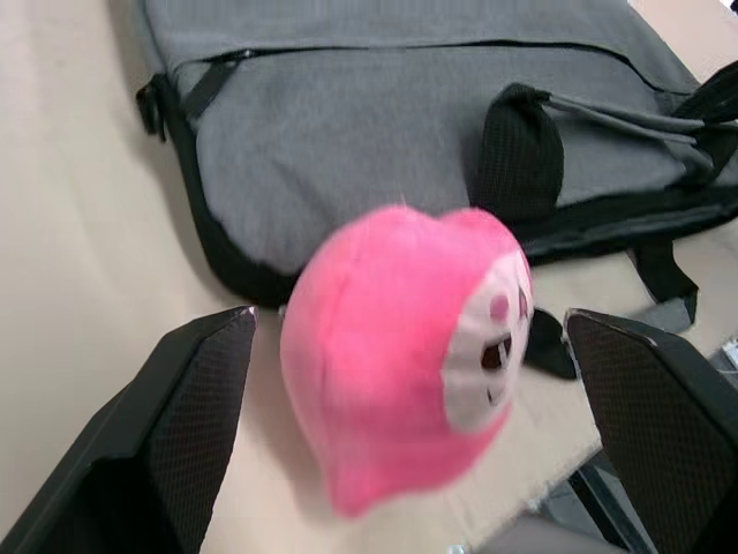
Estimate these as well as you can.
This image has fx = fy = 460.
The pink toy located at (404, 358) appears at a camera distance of 10.7 centimeters.
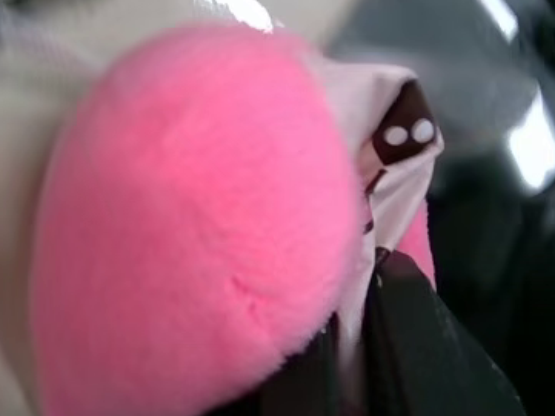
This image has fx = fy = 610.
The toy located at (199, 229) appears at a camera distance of 6.2 centimeters.
